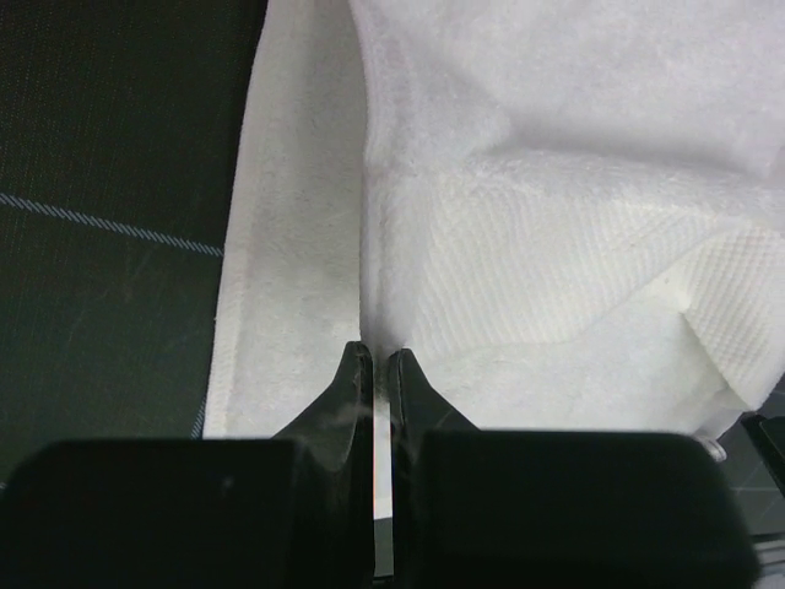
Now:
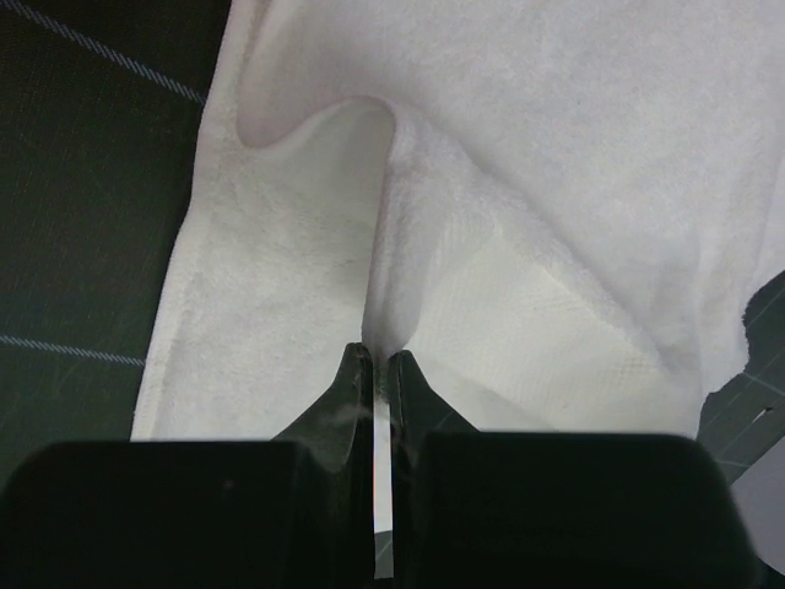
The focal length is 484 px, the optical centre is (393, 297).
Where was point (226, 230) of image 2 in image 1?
[307, 63]
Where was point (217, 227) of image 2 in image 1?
[298, 59]
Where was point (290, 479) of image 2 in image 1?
on the gripper
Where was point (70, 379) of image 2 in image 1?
[142, 274]
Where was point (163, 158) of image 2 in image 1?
out of view
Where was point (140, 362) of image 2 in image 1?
[218, 251]
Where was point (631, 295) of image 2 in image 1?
[761, 159]
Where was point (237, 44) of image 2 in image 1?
out of view
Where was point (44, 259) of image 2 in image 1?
[107, 101]
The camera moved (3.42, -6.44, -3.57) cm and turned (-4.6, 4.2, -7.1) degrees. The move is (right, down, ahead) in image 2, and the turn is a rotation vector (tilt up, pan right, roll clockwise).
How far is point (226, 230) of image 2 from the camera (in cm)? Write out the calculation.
Same point in image 1: (307, 63)
Lens distortion: small
With the camera's turn undone = (307, 63) rotated by (4.6, -4.2, 7.1) degrees = (299, -3)
Parallax in y = -3 - 230 = -233 px
Pixels from centre = -3 - 297 = -300 px
Depth = (focal length · move down - pixels from centre · move ahead) / parallax = (484 · (-6.44) - (-300) · (-3.57)) / (-233) = (-3116.96 - 1071) / (-233) = -4187.96 / (-233) = 18.0 cm
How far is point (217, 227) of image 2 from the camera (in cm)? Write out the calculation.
Same point in image 1: (298, 59)
Lens distortion: small
With the camera's turn undone = (298, 59) rotated by (4.6, -4.2, 7.1) degrees = (290, -9)
Parallax in y = -9 - 227 = -236 px
Pixels from centre = -9 - 297 = -306 px
Depth = (focal length · move down - pixels from centre · move ahead) / parallax = (484 · (-6.44) - (-306) · (-3.57)) / (-236) = (-3116.96 - 1092.42) / (-236) = -4209.38 / (-236) = 17.8 cm
